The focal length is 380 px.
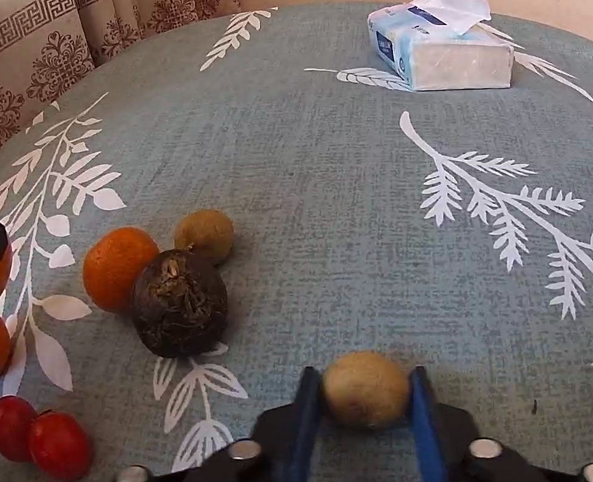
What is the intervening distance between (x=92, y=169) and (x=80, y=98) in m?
0.231

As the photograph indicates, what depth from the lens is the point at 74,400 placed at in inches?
5.29

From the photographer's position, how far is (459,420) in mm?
81

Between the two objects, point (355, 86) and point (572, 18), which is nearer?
point (355, 86)

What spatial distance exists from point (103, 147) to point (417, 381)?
0.305m

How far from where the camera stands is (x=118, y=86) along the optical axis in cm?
41.1

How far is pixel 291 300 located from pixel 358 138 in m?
0.123

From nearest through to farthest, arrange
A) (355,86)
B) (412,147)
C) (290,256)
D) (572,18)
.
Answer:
1. (290,256)
2. (412,147)
3. (355,86)
4. (572,18)

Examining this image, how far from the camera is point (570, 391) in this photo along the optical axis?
100mm

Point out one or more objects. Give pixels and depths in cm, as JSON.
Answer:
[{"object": "bed", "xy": [305, 160], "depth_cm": 22.0}, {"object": "small brown fruit", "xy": [366, 397], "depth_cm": 9.9}]

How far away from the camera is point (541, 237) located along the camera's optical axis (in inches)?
5.96

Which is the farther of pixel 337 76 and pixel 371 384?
pixel 337 76

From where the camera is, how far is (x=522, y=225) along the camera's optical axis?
6.23 inches

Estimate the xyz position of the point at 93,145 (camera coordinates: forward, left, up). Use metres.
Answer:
(0.299, 0.185, 0.089)

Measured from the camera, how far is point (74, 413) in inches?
5.12

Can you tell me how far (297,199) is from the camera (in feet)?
0.643

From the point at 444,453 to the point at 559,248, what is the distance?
0.127 metres

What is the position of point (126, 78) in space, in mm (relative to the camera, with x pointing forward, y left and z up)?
(423, 226, 212)
